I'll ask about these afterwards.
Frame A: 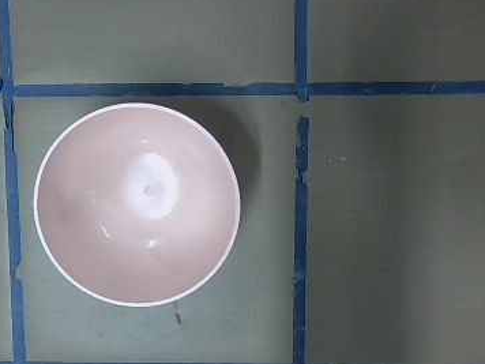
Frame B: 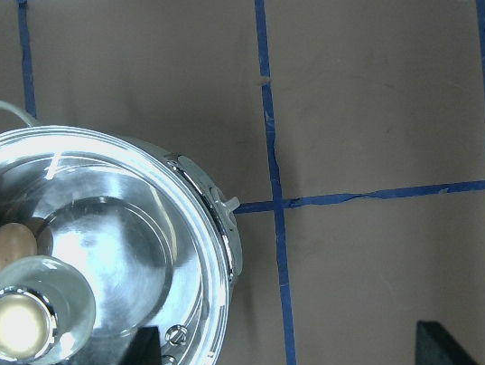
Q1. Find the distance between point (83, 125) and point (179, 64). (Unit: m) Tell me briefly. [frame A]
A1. About 0.099 metres apart.

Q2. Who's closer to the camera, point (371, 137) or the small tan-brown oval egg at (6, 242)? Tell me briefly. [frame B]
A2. the small tan-brown oval egg at (6, 242)

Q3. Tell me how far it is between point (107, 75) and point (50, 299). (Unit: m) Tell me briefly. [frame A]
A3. Best guess: 0.196 metres.

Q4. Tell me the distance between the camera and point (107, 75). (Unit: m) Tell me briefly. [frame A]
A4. 0.505 metres.

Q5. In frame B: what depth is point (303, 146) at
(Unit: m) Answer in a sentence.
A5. I'd estimate 0.436 metres.

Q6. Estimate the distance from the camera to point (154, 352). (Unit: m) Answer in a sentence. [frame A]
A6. I'd estimate 0.543 metres.

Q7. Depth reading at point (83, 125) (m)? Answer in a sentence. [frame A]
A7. It's roughly 0.453 metres from the lens.

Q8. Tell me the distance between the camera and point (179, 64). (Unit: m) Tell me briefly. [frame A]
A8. About 0.505 metres.

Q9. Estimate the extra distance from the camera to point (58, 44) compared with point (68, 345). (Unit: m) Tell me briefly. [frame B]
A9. About 0.174 metres further away.

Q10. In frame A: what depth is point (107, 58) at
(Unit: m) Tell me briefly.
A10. Close to 0.503 metres.

